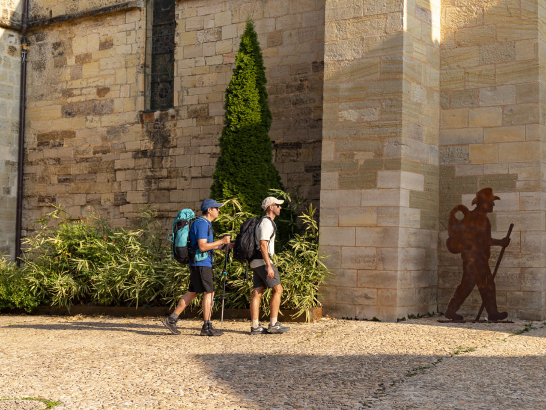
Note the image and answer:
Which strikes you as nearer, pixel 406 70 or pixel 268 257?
pixel 268 257

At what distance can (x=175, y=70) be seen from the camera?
11.9m

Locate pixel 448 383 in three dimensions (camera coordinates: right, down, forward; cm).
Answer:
(124, 126, 491)

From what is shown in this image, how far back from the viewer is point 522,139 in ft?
28.1

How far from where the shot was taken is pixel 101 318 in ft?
29.4

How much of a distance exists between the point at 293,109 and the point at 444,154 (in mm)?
2533

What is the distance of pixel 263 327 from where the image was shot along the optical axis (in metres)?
7.32

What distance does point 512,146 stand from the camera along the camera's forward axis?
8.63 m

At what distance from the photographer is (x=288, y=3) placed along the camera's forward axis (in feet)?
35.2

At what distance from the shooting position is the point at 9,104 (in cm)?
1338

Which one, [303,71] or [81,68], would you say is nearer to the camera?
[303,71]

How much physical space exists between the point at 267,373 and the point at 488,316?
394 cm

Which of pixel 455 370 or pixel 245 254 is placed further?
pixel 245 254

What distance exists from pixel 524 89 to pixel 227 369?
17.9 ft

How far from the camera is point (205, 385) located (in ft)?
15.8

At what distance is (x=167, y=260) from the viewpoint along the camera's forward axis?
9.50 metres

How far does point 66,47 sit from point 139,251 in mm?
5304

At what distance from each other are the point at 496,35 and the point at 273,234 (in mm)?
4144

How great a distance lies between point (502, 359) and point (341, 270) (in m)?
2.96

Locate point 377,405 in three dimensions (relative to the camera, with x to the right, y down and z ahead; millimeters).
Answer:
(643, 1233, 4263)

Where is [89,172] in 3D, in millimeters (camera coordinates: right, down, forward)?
(-3379, -591, 12632)

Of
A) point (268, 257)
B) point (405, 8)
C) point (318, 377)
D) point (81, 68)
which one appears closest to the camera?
point (318, 377)

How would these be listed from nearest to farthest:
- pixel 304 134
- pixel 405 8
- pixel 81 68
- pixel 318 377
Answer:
pixel 318 377 → pixel 405 8 → pixel 304 134 → pixel 81 68
